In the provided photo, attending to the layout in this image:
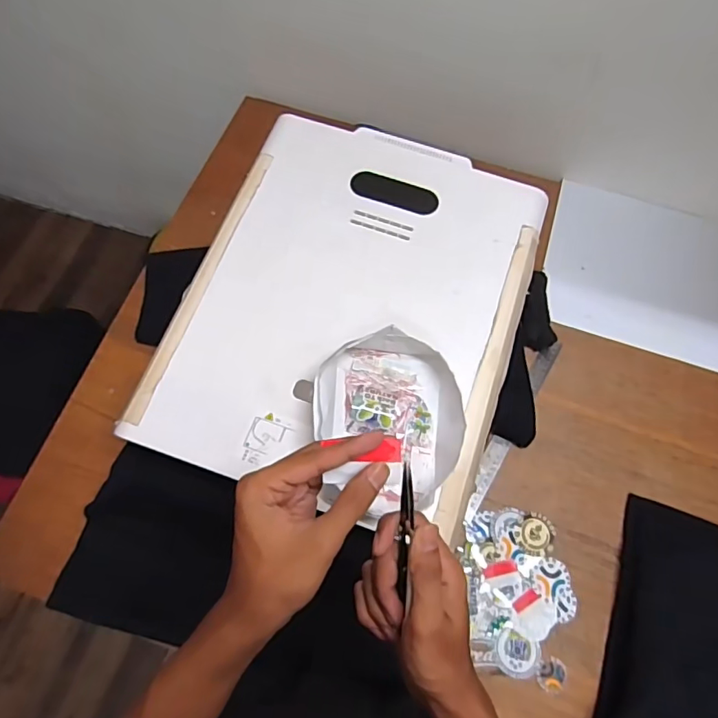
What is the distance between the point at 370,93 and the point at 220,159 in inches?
18.60

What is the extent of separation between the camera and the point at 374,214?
27.08 inches

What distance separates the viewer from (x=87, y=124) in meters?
1.721

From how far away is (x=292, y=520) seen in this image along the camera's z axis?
33.5cm

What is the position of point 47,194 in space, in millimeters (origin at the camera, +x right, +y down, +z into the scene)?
(-1098, -579, 1812)

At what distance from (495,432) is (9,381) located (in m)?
1.086

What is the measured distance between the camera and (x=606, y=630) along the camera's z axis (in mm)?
677

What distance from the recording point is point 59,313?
1.227 metres

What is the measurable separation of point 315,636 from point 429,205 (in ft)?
1.828

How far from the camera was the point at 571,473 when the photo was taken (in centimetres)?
75.2

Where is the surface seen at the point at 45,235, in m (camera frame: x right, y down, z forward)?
(-1.113, -0.439, 1.825)

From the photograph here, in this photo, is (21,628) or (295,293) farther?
(21,628)

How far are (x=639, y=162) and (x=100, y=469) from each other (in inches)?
44.14

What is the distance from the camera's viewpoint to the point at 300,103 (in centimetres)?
118.0

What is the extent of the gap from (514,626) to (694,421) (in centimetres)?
41.5

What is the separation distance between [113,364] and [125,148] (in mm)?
1310

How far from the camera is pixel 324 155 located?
719mm

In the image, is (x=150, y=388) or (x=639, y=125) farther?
(x=639, y=125)

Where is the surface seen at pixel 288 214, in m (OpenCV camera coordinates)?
(-0.094, -0.194, 0.686)

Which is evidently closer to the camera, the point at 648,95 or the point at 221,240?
the point at 221,240

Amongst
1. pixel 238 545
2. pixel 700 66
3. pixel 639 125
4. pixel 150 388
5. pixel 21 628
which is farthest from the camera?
pixel 21 628

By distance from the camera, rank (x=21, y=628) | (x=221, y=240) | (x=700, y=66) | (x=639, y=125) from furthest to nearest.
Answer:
1. (x=21, y=628)
2. (x=639, y=125)
3. (x=700, y=66)
4. (x=221, y=240)

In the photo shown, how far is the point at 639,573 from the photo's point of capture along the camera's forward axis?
0.674 meters
